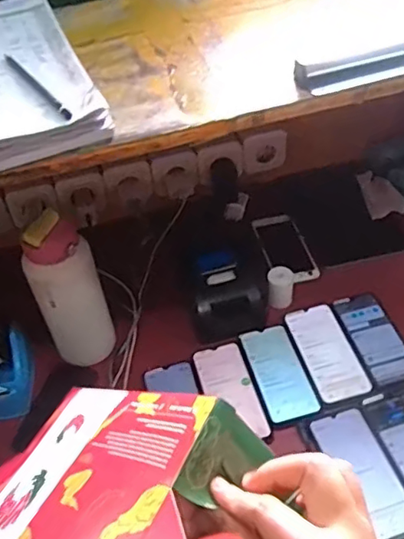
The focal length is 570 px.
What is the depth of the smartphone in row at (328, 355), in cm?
82.3
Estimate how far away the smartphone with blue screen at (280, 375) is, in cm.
80.8
